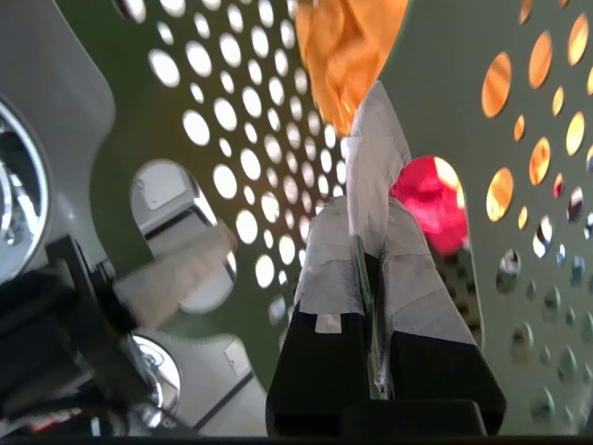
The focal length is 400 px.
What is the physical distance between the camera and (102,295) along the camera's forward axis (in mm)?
206

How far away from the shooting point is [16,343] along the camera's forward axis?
0.192m

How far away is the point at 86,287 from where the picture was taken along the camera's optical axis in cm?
19.8

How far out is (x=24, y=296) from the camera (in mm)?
189

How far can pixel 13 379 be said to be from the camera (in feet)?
0.637

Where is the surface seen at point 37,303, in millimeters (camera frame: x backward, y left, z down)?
(-190, 117, 37)

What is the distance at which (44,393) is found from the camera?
0.198 meters

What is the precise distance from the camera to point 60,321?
19.7 cm

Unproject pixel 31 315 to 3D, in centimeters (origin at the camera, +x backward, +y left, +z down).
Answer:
(-19.1, 12.0, 4.2)

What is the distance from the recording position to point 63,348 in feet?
0.654

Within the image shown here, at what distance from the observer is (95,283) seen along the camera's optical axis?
8.27 inches

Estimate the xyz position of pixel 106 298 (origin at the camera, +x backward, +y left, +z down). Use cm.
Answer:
(-20.8, 9.5, 3.8)
